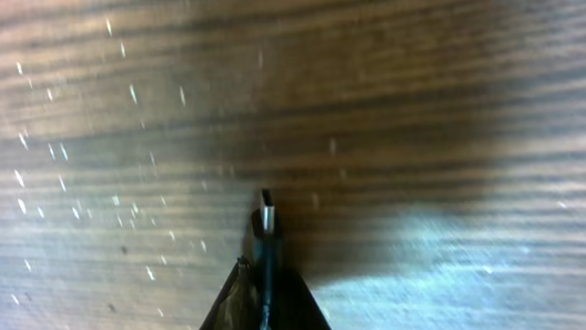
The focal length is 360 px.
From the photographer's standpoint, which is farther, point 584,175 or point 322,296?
point 322,296

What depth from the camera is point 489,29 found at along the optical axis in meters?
0.07

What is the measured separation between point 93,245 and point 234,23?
86 millimetres

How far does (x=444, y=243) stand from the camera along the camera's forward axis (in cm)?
8.7

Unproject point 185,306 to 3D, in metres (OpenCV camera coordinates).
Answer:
(-0.035, 0.046, 0.117)

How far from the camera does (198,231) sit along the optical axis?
10.2cm

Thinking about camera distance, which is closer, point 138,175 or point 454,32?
point 454,32

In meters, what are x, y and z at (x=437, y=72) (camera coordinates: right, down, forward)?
(0.028, -0.018, 0.070)

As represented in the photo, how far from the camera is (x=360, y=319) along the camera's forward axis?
10.3 cm

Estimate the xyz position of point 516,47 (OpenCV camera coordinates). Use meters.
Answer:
(0.040, -0.021, 0.065)

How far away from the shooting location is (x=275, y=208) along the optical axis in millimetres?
92

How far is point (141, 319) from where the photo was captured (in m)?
0.13

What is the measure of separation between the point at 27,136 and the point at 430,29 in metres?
0.11

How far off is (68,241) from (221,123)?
74 millimetres

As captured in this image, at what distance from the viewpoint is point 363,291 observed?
99 mm

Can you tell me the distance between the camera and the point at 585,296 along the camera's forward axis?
0.280 feet

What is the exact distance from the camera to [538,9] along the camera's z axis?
62 mm

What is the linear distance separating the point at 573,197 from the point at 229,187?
7.6 cm

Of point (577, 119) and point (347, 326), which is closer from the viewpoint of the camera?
point (577, 119)

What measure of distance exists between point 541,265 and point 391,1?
0.221 feet
